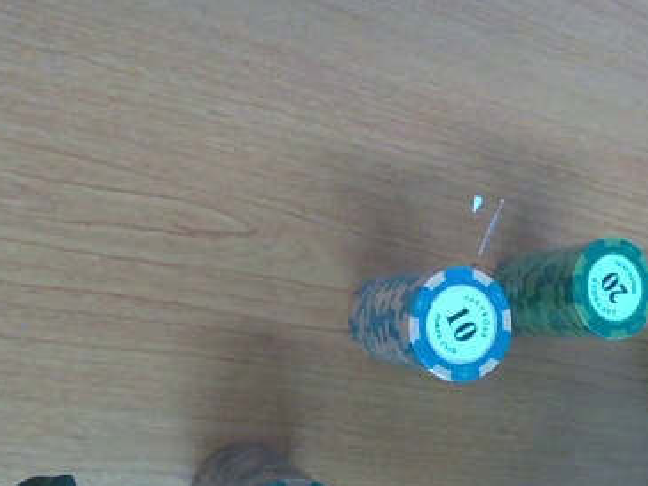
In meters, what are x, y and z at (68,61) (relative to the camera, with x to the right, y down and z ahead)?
(-0.095, -0.068, 0.274)

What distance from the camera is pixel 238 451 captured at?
26.6cm

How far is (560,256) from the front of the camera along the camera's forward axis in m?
0.27

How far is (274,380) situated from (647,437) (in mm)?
196

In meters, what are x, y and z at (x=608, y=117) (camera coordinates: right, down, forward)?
(0.145, -0.064, 0.344)

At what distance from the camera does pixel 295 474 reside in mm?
225

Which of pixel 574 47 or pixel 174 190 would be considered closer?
pixel 174 190

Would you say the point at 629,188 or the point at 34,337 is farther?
the point at 629,188

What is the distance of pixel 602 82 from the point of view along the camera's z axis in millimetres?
345

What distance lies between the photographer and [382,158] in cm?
30.7

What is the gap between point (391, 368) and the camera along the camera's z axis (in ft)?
0.98

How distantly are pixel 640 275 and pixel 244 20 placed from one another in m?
0.19

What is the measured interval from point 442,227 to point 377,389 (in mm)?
78

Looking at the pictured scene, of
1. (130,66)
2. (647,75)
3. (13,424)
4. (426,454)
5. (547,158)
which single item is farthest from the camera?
(647,75)

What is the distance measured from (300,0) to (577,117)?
0.481 feet

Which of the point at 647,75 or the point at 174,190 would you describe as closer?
the point at 174,190

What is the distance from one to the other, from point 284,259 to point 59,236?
3.35 inches

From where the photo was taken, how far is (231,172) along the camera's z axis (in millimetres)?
287

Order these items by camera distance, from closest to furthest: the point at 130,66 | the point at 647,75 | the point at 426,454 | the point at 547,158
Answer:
the point at 130,66
the point at 426,454
the point at 547,158
the point at 647,75

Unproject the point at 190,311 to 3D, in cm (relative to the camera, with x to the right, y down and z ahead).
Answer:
(-5.1, 2.7, 27.8)

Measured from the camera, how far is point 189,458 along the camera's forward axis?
0.27 metres

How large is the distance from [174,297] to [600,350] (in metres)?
0.20

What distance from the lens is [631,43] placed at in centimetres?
35.2
